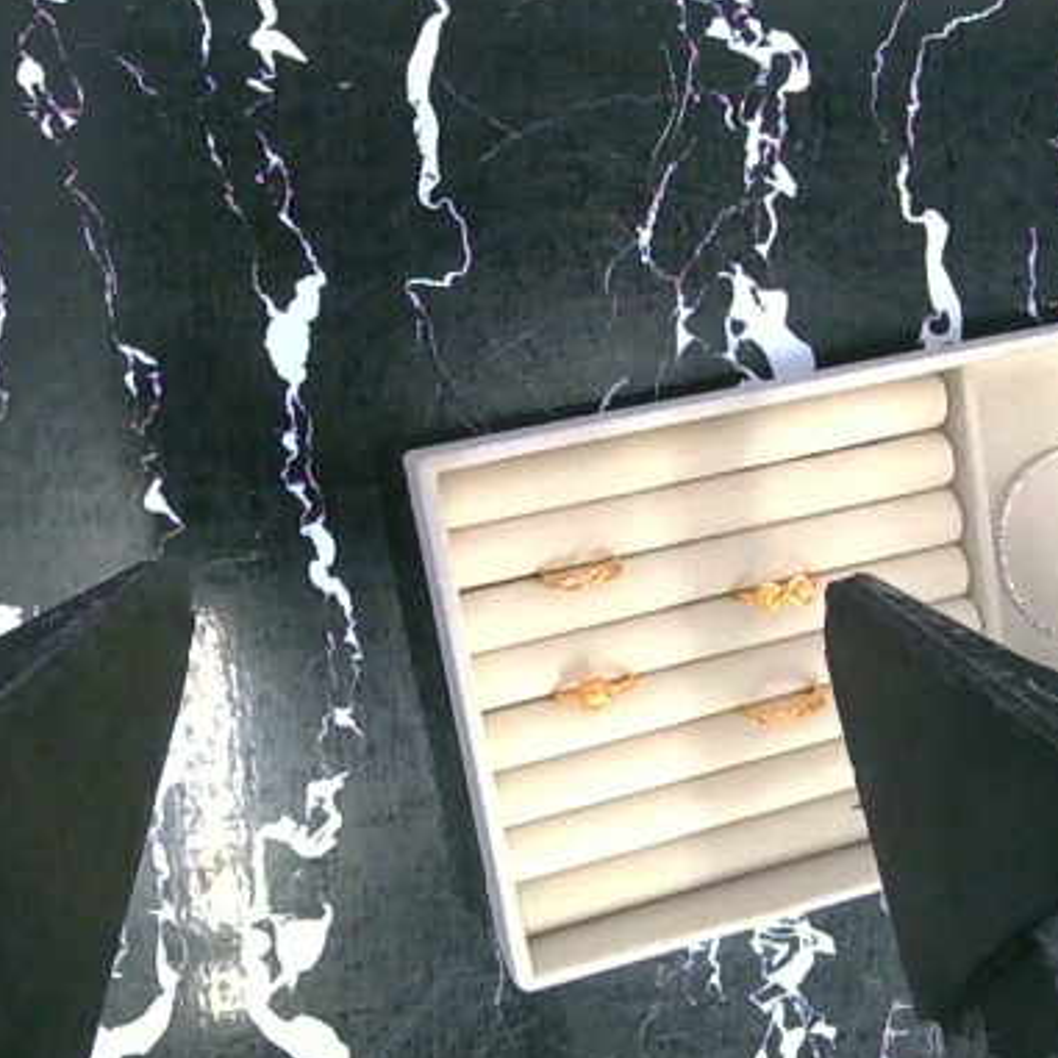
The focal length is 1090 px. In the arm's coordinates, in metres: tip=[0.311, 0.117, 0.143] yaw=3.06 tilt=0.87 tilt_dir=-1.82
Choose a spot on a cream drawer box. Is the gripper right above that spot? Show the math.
Cream drawer box: pixel (653, 823)
Spot straight below the gripper: (430, 535)
Gap right in the picture ≈ 0.059 m
Gap up in the picture ≈ -0.075 m
Picture right, in the arm's axes = (cos(yaw), sin(yaw)) = (cos(3.06), sin(3.06)) = (-0.997, 0.082)
Picture up, in the arm's axes = (-sin(yaw), cos(yaw)) = (-0.082, -0.997)
Move = gap right · picture right + gap up · picture up = 0.059 · (-0.997, 0.082) + (-0.075) · (-0.082, -0.997) = (-0.053, 0.080) m
New position = tip + move = (0.311, 0.117) + (-0.053, 0.080) = (0.258, 0.197) m
Length of the move = √((-0.053)² + 0.080²) = 0.096 m
Lined up (within 0.02 m)? 0.096 ≥ 0.02, so no
